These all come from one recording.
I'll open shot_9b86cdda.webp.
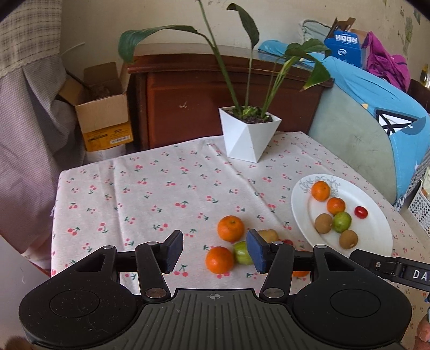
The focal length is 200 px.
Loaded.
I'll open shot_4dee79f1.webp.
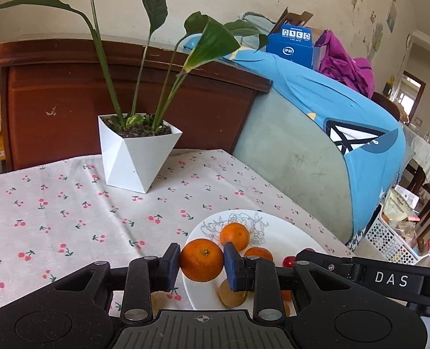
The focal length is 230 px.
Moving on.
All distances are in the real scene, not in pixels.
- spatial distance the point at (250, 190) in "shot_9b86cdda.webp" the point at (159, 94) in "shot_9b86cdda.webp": 0.220 metres
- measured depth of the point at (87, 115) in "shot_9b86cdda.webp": 0.366 metres
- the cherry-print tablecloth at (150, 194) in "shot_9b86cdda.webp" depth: 0.278 metres
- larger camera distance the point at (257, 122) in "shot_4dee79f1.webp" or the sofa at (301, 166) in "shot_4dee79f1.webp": the point at (257, 122) in "shot_4dee79f1.webp"
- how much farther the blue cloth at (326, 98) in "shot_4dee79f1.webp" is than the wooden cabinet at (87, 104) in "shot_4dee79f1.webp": 0.106 metres
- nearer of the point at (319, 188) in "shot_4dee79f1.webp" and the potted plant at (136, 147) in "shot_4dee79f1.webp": the potted plant at (136, 147) in "shot_4dee79f1.webp"
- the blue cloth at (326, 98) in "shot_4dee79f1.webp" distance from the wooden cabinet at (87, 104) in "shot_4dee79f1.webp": 0.391 metres
